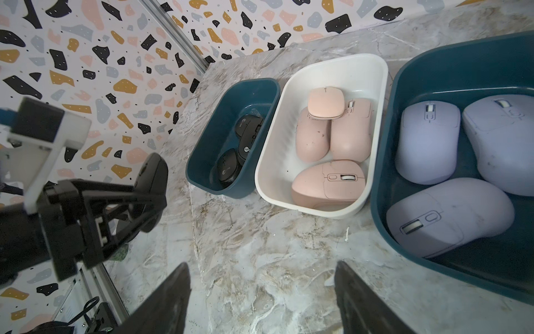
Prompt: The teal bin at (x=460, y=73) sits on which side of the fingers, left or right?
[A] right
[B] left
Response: A

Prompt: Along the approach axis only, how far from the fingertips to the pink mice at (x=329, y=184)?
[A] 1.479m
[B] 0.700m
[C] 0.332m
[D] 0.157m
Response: D

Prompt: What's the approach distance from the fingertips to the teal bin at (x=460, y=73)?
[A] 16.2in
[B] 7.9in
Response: B

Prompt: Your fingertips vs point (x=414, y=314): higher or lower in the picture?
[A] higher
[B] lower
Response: A

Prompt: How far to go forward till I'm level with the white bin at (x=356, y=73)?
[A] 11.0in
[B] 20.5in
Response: A

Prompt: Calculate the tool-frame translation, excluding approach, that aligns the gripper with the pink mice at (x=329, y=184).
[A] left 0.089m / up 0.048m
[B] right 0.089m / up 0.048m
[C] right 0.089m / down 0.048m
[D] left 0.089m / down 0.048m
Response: C

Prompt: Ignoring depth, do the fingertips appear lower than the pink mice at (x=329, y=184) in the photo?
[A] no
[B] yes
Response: B

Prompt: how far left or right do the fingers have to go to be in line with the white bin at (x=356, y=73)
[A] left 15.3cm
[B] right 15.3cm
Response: B

